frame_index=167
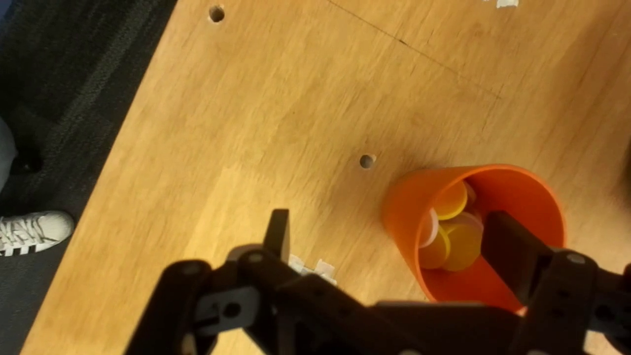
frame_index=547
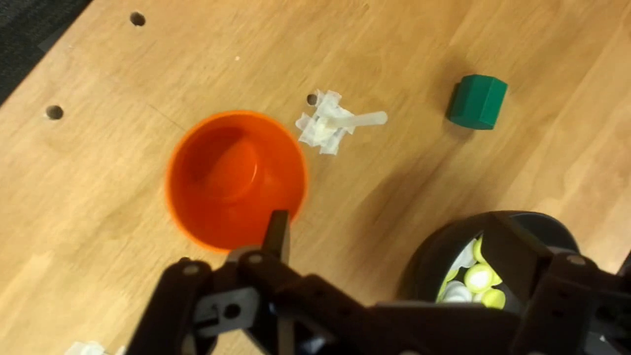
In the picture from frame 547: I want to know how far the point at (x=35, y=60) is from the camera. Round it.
82 centimetres

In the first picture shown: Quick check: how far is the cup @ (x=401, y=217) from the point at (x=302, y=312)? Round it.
12 centimetres

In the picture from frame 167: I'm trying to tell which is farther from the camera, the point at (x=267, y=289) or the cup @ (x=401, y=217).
the cup @ (x=401, y=217)

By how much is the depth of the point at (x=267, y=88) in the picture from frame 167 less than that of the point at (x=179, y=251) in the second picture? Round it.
4 centimetres

